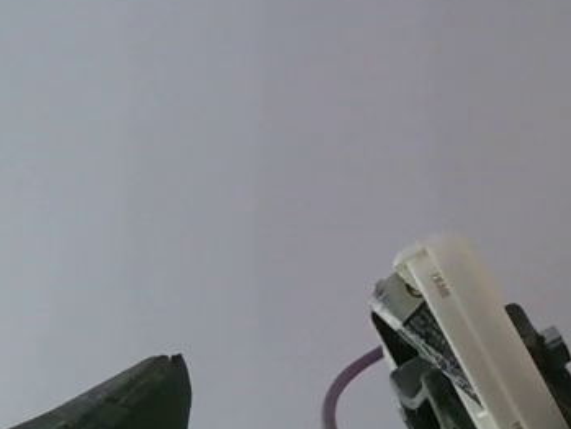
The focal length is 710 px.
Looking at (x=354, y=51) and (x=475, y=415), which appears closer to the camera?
(x=475, y=415)

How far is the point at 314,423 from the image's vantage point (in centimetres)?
68.7

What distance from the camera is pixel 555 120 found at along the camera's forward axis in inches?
27.30

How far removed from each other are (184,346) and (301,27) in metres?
0.337

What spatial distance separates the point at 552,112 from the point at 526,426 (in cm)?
62.8

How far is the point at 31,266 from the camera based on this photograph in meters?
0.735

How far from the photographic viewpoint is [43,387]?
0.725 meters

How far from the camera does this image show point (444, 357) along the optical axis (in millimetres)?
150

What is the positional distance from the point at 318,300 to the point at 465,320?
576 millimetres

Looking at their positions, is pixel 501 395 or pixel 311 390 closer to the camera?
pixel 501 395

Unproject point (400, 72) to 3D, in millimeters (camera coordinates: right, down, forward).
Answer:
(116, -141, 713)

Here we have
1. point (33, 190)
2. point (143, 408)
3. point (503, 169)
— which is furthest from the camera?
point (33, 190)

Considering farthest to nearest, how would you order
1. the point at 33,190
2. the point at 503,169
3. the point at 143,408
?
the point at 33,190 → the point at 503,169 → the point at 143,408

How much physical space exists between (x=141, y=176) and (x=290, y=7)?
0.222 meters

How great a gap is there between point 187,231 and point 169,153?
79 mm

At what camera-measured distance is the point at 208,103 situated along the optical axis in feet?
2.392

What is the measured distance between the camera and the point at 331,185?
0.711m

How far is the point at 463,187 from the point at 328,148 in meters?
0.141

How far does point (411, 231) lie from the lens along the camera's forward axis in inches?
27.55

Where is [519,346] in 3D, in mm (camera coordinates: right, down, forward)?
(45, 25, 130)

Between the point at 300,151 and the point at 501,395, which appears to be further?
the point at 300,151

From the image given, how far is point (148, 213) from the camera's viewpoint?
28.62 inches

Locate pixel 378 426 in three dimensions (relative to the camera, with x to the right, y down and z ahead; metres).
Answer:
(0.093, 0.212, 0.690)
